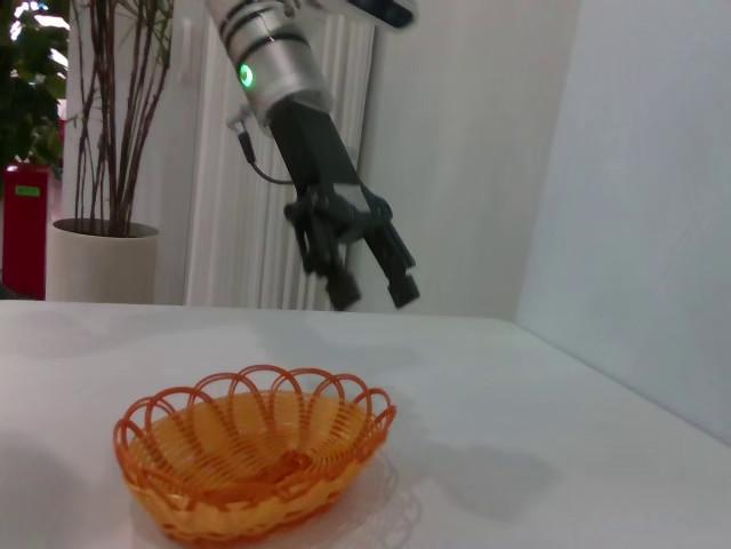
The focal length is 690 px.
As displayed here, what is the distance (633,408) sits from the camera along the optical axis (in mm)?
663

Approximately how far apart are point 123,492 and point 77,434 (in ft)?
0.27

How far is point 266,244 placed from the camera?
1859 millimetres

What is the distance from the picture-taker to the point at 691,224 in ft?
2.21

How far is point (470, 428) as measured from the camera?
1.824ft

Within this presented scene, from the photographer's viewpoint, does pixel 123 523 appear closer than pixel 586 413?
Yes

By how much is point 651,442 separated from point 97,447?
1.426 ft

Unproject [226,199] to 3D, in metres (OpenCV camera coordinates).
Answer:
(-0.379, -0.198, 1.793)

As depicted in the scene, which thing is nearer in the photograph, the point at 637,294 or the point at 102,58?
the point at 637,294

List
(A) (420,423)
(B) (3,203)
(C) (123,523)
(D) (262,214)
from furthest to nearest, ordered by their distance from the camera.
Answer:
(B) (3,203) > (D) (262,214) > (A) (420,423) > (C) (123,523)

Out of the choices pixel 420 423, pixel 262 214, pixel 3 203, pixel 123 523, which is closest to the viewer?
pixel 123 523

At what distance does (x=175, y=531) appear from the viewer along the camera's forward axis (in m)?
0.36

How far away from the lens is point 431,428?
1.790ft

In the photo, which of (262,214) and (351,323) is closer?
(351,323)

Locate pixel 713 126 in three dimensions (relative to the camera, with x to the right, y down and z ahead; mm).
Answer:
(321, -141, 659)

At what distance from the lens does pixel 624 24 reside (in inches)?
31.20

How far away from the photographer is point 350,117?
6.428ft

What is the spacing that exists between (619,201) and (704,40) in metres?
0.18

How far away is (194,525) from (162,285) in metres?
1.73

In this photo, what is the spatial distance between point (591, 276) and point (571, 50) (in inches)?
11.70

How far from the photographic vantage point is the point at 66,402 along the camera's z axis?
50.7 cm

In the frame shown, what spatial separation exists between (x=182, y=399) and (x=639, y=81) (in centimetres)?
58.2

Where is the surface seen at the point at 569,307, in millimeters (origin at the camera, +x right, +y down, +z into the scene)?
(237, 37, 837)
